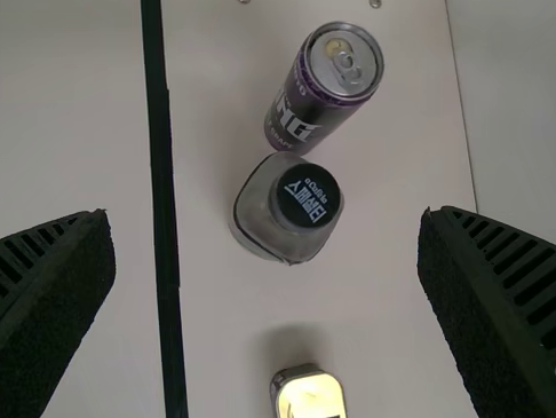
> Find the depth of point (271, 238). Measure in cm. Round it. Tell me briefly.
From where the picture was taken, point (271, 238) is about 28 cm away.
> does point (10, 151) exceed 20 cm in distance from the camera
Yep
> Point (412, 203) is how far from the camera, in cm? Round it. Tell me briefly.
Looking through the camera, point (412, 203) is about 44 cm away.
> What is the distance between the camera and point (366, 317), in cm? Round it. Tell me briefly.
Relative to the camera, point (366, 317) sits at a depth of 42 cm.
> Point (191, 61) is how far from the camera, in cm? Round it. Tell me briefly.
The estimated depth of point (191, 61) from the camera is 42 cm.
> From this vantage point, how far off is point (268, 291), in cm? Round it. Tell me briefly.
In camera coordinates, point (268, 291) has a depth of 41 cm.
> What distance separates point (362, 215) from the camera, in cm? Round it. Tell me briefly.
Point (362, 215) sits 43 cm from the camera.
